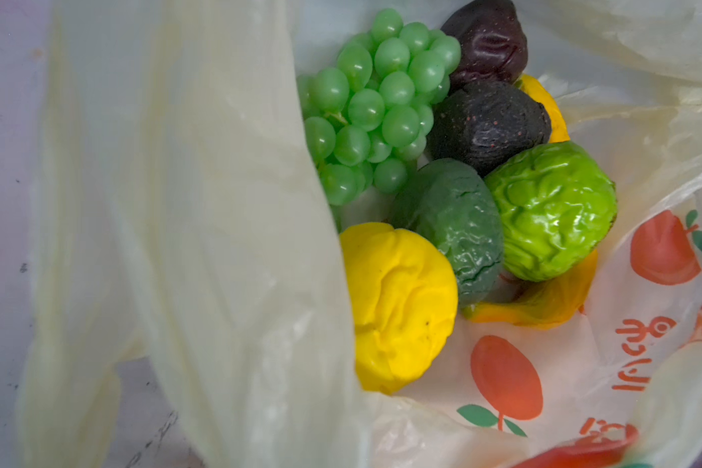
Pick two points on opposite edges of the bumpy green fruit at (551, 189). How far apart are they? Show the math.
Real size ≈ 5.7 cm
Edges: (541, 145), (569, 268)
Size in the image = √((569 − 541)² + (268 − 145)²) = 126 px
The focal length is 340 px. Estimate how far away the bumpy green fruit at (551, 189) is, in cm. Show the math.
Distance = focal length × real size / size in the image = 340 × 5.7 / 126 = 15.4 cm
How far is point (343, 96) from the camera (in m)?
0.15
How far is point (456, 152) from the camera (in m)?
0.17
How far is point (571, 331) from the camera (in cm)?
17.2
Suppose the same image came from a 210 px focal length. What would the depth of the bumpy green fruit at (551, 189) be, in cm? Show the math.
Distance = focal length × real size / size in the image = 210 × 5.7 / 126 = 9.5 cm
